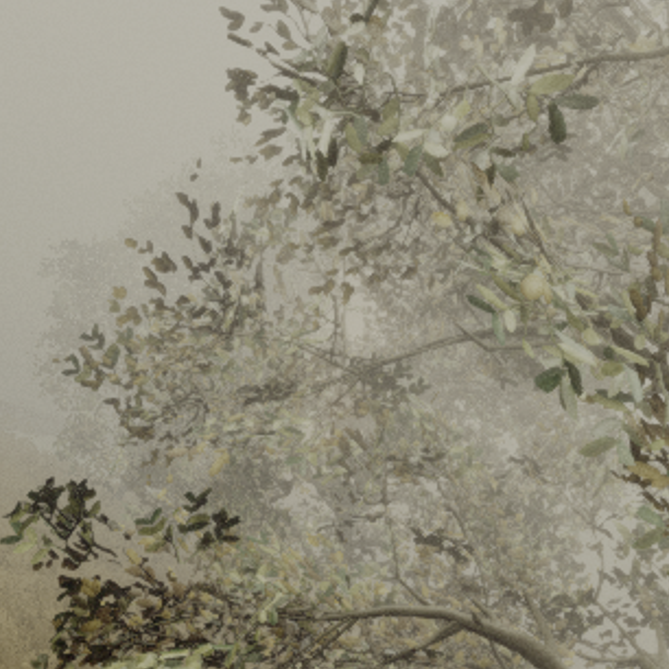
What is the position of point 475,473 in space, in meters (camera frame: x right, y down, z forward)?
(1.92, 1.90, 9.32)

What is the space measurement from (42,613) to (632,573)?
412 inches

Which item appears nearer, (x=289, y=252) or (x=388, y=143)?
(x=388, y=143)

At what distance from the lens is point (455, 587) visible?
1050cm

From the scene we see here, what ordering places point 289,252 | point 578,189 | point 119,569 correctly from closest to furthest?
1. point 289,252
2. point 578,189
3. point 119,569

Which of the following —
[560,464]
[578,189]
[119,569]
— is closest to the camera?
[578,189]

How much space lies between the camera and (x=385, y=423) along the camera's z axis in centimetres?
857

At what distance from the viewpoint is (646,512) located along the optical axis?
3.59m

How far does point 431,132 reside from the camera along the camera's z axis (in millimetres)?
3755

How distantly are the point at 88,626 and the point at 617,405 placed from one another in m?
4.63

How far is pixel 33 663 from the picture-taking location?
5.76m

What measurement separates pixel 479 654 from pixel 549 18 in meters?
8.53

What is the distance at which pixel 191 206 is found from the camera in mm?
6277

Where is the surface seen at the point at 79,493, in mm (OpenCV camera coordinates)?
(-2164, 1369, 5918)

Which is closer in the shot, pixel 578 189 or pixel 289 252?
pixel 289 252

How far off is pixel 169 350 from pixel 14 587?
8941mm

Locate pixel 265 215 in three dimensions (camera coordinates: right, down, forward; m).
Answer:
(-0.88, -1.51, 9.22)

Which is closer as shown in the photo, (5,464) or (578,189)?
(578,189)

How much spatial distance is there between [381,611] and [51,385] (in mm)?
28270

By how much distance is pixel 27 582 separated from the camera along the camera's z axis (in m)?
14.5

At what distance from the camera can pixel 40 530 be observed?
1873 cm

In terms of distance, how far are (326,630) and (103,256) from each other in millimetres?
26857

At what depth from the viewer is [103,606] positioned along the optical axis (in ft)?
21.0
